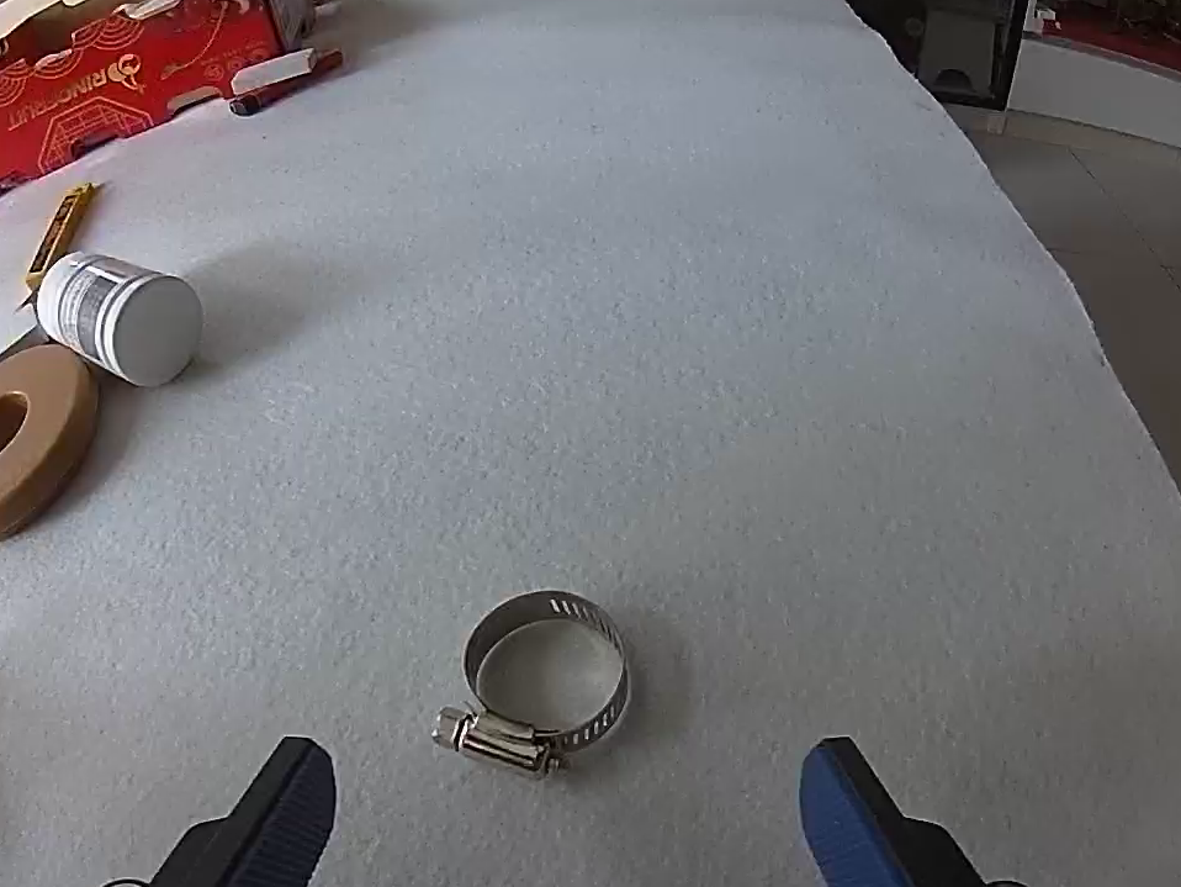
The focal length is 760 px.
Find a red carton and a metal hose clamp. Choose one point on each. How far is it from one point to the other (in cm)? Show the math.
Red carton: at (164, 40), depth ≈ 33.6 cm
Metal hose clamp: at (486, 735), depth ≈ 15.7 cm
Offset across the image ≈ 41.3 cm
Depth offset = 33.6 − 15.7 = 17.9 cm
Total distance = √(offset across the image² + depth offset²) = √(41.3² + 17.9²) = 45.0 cm
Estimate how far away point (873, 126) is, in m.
0.292
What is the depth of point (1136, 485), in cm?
18.0
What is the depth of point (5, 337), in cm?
24.1
